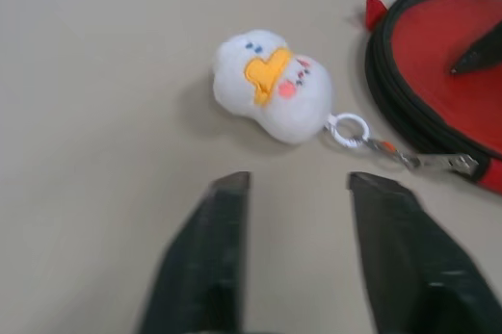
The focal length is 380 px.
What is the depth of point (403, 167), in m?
0.206
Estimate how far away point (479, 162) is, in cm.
19.1
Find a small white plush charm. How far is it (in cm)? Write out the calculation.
Location: (271, 85)
Edge pixels: (217, 52), (329, 117)
Span in the image = sqrt((329 - 217)**2 + (117 - 52)**2) = 129 px
True span ~ 6.9 cm
Distance from the camera = focal length * true span / span in the image = 380 * 6.9 / 129 = 20.3 cm
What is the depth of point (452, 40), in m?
0.247
